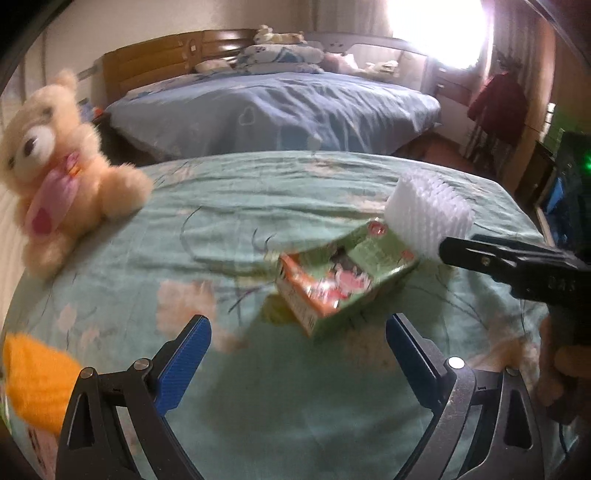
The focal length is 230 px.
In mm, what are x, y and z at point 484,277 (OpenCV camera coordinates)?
(163, 21, 152)

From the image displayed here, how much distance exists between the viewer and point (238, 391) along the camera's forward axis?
9.9 cm

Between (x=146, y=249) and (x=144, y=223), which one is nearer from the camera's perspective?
(x=146, y=249)

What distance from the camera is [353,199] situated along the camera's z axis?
0.686ft

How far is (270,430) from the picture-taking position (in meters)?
0.086

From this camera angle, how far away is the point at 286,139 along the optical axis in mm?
311

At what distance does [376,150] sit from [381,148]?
0.125 ft

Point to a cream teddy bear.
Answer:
(63, 166)

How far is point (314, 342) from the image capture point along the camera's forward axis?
119 mm

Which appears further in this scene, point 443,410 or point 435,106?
point 435,106

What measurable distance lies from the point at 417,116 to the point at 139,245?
43.28 inches

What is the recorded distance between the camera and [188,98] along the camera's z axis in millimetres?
380

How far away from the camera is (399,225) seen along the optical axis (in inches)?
6.11

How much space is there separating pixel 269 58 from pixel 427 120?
110.7 cm

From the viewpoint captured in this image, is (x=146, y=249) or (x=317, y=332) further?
(x=146, y=249)

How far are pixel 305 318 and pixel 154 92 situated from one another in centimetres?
186.8

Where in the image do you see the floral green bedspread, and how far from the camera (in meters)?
(222, 207), 0.195 meters

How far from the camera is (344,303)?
0.104 metres

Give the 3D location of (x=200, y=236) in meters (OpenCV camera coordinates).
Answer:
(-0.079, -0.014, 0.171)

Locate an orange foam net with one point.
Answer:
(35, 380)
